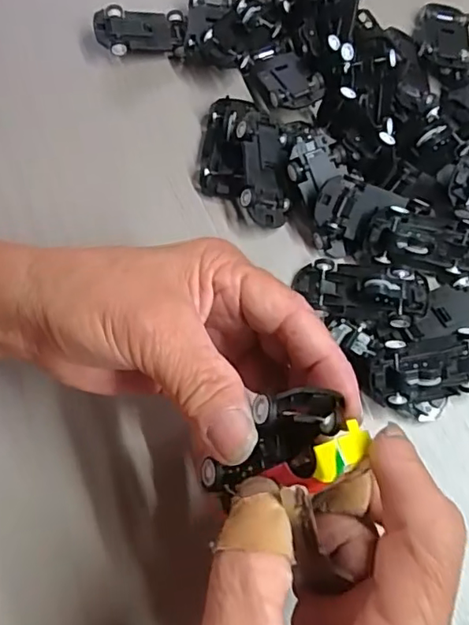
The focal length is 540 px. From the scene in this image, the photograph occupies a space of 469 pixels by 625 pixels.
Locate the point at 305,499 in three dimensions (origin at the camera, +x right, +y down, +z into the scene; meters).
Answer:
(0.021, 0.056, 0.173)

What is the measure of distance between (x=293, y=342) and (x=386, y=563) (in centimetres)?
7.2

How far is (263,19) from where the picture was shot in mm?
322

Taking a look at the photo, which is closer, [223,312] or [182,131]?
[223,312]

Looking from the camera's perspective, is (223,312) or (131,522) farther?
(131,522)

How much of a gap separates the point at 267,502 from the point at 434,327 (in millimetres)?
143

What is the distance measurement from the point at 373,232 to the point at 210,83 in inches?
5.43

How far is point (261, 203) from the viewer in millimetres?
287

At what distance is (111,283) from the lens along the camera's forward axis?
192 mm

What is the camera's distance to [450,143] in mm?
290

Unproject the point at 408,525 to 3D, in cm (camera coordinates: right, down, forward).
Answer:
(4.6, 5.6, 15.4)

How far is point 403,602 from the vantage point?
15.0cm

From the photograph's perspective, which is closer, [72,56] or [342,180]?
[342,180]

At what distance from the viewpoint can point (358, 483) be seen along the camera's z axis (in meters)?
0.191

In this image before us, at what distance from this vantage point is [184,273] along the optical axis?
202 millimetres

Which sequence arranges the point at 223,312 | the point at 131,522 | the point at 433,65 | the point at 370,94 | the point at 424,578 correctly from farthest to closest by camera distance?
the point at 433,65
the point at 370,94
the point at 131,522
the point at 223,312
the point at 424,578

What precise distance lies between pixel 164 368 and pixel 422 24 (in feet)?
0.969

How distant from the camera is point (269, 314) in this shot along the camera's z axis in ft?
0.649

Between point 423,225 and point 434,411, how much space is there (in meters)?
0.093

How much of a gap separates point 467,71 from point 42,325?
0.289m

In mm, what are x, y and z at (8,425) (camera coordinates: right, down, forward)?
(-111, 54, 266)

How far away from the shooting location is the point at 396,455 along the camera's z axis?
164 mm

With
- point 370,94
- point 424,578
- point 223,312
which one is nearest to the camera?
point 424,578
